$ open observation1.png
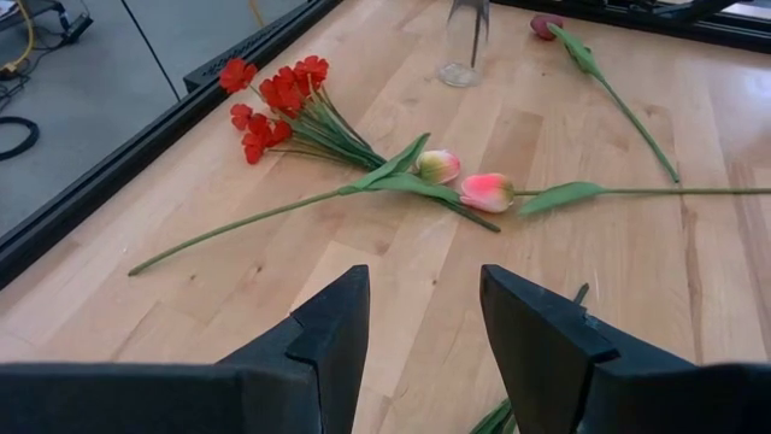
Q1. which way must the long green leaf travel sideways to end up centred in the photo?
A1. Left.

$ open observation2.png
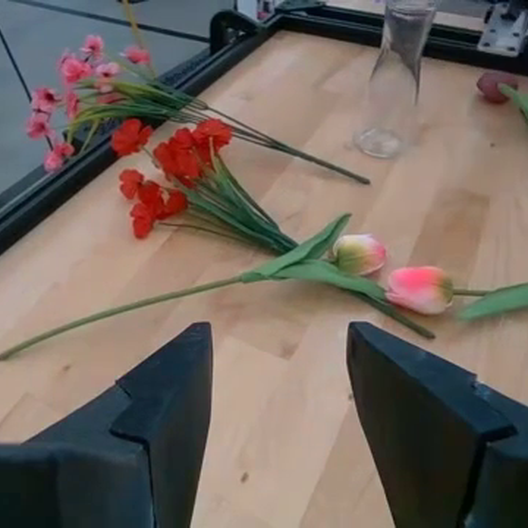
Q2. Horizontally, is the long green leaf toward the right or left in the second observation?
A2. Right.

